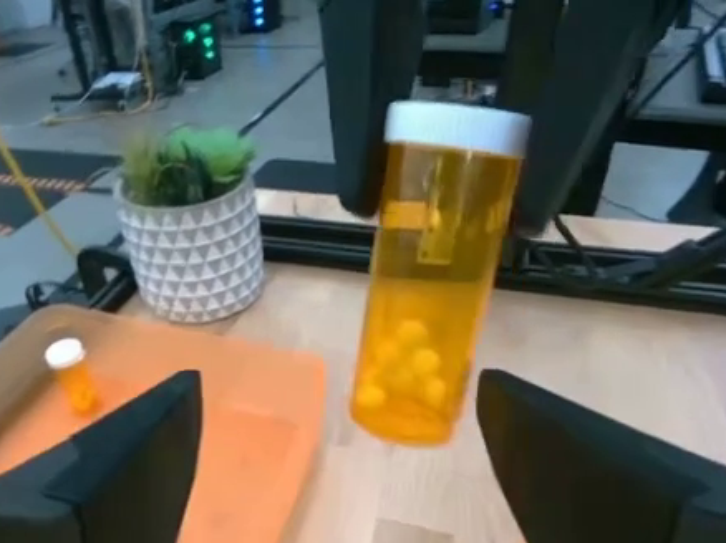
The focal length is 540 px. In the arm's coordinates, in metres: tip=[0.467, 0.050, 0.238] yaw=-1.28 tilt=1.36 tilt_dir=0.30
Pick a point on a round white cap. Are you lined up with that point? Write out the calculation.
Round white cap: pixel (428, 123)
Spot straight below the gripper: (343, 396)
Offset right in the picture ≈ 0.015 m
Offset up in the picture ≈ 0.008 m
Picture right, in the arm's axes = (cos(yaw), sin(yaw)) = (cos(-1.28), sin(-1.28)) = (0.287, -0.958)
Picture up, in the arm's axes = (-sin(yaw), cos(yaw)) = (0.958, 0.287)
Move = offset right · picture right + offset up · picture up = 0.015 · (0.287, -0.958) + 0.008 · (0.958, 0.287) = (0.012, -0.012) m
Target = tip + move = (0.467, 0.050) + (0.012, -0.012) = (0.479, 0.038) m
Length of the move = √(0.012² + (-0.012)²) = 0.017 m
Lined up (within 0.02 m)? 0.017 < 0.02, so yes
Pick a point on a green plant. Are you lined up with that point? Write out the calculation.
Green plant: pixel (184, 166)
Spot straight below the gripper: (343, 396)
Offset right in the picture ≈ -0.108 m
Offset up in the picture ≈ 0.361 m
Picture right, in the arm's axes = (cos(yaw), sin(yaw)) = (cos(-1.28), sin(-1.28)) = (0.287, -0.958)
Picture up, in the arm's axes = (-sin(yaw), cos(yaw)) = (0.958, 0.287)
Move = offset right · picture right + offset up · picture up = -0.108 · (0.287, -0.958) + 0.361 · (0.958, 0.287) = (0.315, 0.207) m
Target = tip + move = (0.467, 0.050) + (0.315, 0.207) = (0.782, 0.257) m
Length of the move = √(0.315² + 0.207²) = 0.377 m
Lined up (within 0.02 m)? 0.377 ≥ 0.02, so no
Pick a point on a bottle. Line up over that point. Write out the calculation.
Bottle: pixel (453, 143)
Spot straight below the gripper: (343, 396)
Offset right in the picture ≈ 0.018 m
Offset up in the picture ≈ 0.005 m
Picture right, in the arm's axes = (cos(yaw), sin(yaw)) = (cos(-1.28), sin(-1.28)) = (0.287, -0.958)
Picture up, in the arm's axes = (-sin(yaw), cos(yaw)) = (0.958, 0.287)
Move = offset right · picture right + offset up · picture up = 0.018 · (0.287, -0.958) + 0.005 · (0.958, 0.287) = (0.010, -0.016) m
Target = tip + move = (0.467, 0.050) + (0.010, -0.016) = (0.477, 0.034) m
Length of the move = √(0.010² + (-0.016)²) = 0.019 m
Lined up already (within 0.02 m)? 0.019 < 0.02, so yes
